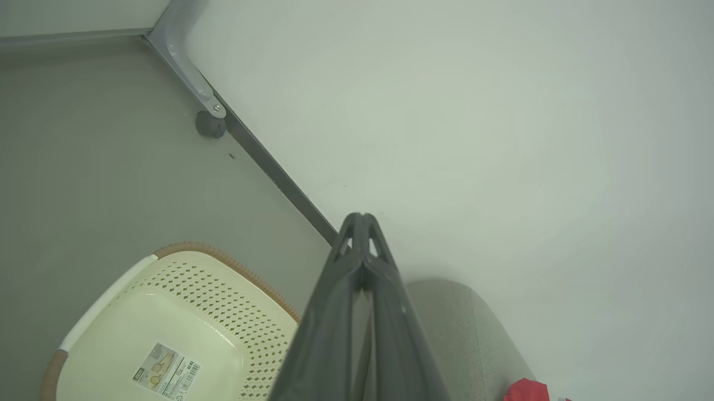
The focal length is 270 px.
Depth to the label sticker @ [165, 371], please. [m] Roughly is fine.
0.40 metres
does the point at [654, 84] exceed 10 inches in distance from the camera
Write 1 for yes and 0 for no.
1
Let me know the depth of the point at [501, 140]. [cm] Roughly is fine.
57 centimetres
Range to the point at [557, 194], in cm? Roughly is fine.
61 centimetres
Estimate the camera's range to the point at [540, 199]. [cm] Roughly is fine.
62 centimetres
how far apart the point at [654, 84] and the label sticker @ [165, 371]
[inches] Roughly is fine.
37 inches
